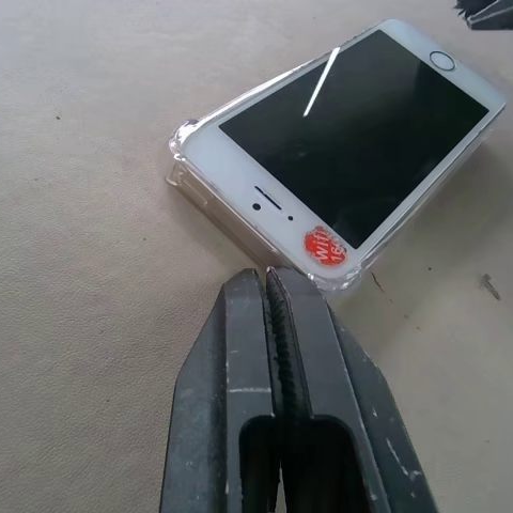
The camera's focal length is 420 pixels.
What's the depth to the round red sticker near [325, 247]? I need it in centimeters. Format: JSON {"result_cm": 11.0}
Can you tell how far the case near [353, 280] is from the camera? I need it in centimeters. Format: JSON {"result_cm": 10.9}
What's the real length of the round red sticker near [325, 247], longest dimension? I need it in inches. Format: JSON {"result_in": 0.5}
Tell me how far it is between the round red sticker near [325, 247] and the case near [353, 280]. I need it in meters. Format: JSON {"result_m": 0.011}
